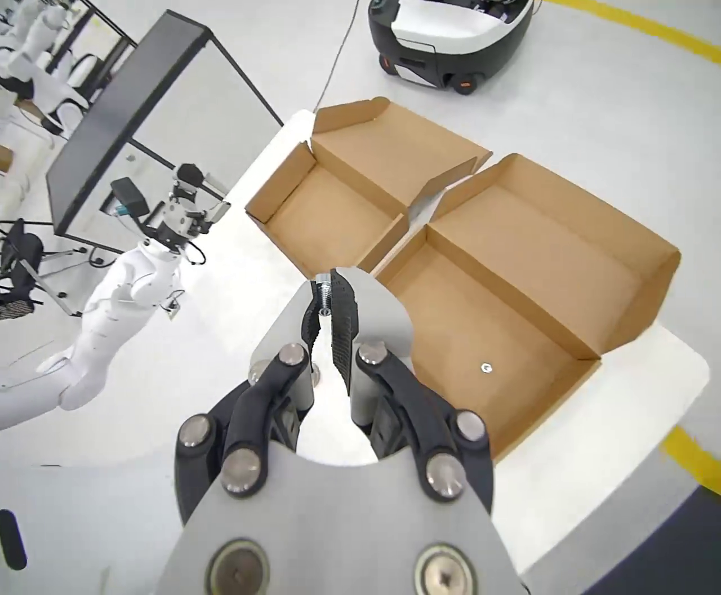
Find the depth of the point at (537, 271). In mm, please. It's roughly 400 millimetres from the lens.
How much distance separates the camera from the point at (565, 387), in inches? 13.8 inches, roughly.
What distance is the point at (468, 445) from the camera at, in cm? It's 6.6 centimetres away.
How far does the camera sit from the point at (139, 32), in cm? 252.3 centimetres or so.
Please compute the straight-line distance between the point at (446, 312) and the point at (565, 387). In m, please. Roughly 0.199 metres.
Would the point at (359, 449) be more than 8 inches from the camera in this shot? yes
